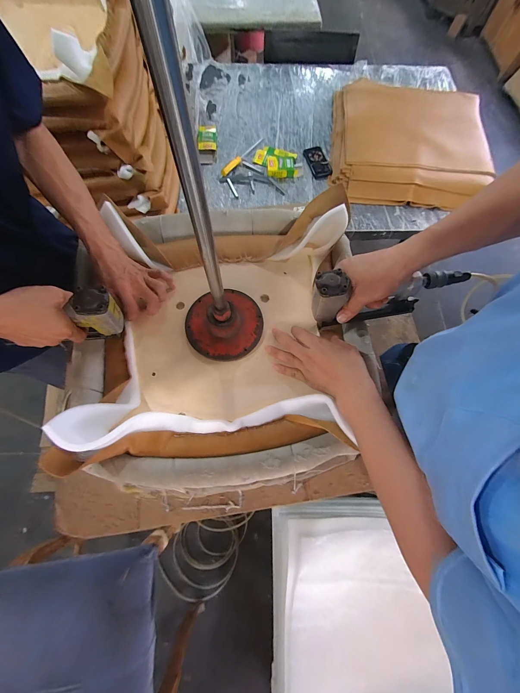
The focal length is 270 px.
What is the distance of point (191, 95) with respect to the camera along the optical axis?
4.044 ft

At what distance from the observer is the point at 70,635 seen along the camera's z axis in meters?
0.644

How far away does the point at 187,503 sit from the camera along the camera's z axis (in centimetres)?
45.6

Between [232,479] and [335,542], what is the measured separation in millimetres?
705

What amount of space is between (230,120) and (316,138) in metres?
0.401

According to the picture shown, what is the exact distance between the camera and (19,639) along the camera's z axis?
61.3 centimetres

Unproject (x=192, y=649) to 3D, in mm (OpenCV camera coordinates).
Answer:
(-298, 1330, 1166)

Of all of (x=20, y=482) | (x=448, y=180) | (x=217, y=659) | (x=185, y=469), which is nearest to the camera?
(x=185, y=469)

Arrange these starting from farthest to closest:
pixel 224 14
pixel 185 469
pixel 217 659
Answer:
pixel 224 14, pixel 217 659, pixel 185 469

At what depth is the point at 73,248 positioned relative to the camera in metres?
0.565

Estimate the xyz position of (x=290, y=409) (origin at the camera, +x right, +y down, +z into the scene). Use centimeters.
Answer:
(5.2, 10.5, 44.7)

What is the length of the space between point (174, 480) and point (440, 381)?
38.1 cm

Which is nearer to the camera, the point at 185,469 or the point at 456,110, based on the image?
the point at 185,469

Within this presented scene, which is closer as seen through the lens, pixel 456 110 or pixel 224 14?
pixel 456 110

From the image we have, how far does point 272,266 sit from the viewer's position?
564 millimetres

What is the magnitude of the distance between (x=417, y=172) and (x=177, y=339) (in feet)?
3.806

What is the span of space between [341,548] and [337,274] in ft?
3.048

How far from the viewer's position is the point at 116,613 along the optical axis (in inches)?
27.52

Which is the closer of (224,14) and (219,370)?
(219,370)

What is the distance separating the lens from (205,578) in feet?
4.150

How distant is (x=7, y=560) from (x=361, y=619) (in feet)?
5.205

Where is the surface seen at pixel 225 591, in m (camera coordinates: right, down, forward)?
(-0.162, 1.148, 1.243)

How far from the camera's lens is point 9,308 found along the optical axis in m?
0.334
